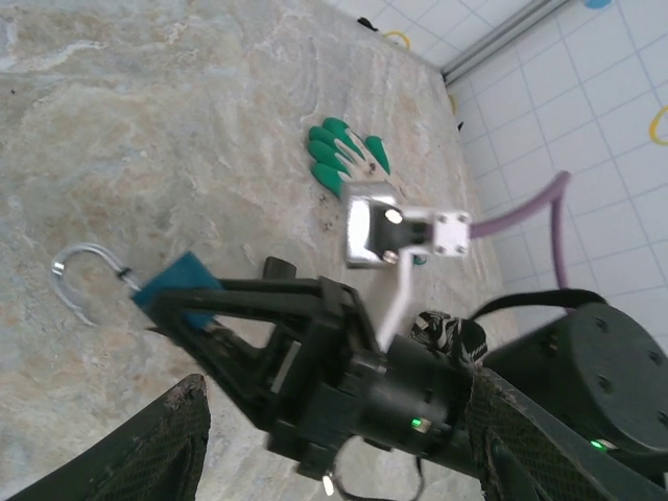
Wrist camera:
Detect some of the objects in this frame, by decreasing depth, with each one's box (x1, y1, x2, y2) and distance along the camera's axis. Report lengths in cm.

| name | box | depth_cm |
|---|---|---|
| black patterned cloth | [409, 310, 487, 364] | 54.2 |
| green gardening glove | [308, 117, 390, 197] | 46.7 |

